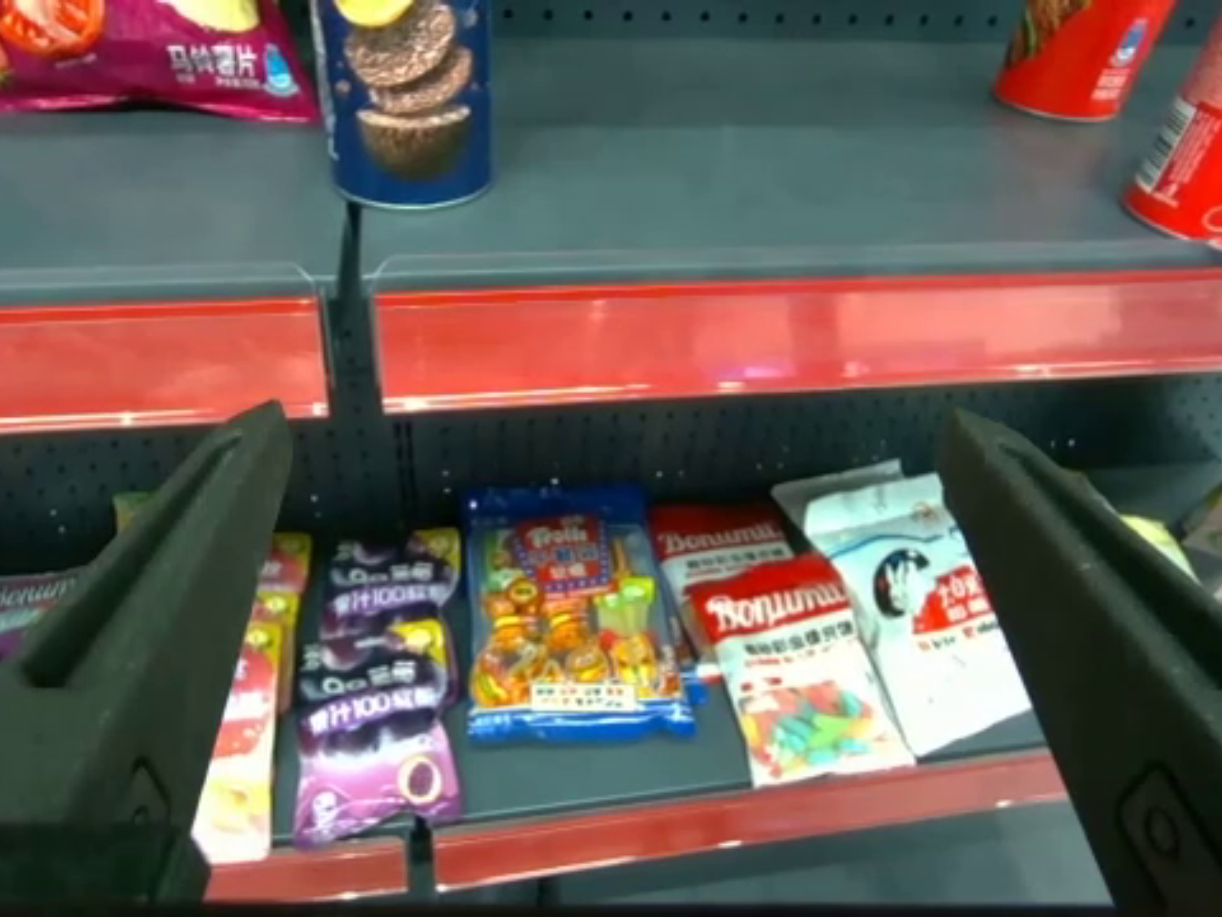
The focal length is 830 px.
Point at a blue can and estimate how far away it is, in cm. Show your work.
Position in the image: (411, 92)
Opposite edges: (324, 104), (492, 104)
Apparent span = 492 - 324 = 168 px
Real span ≈ 6.2 cm
Depth = focal length × real span / apparent span = 830 × 6.2 / 168 = 30.6 cm
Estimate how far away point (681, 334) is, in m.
0.290
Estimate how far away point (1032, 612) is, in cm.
10.4
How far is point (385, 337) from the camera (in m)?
0.276
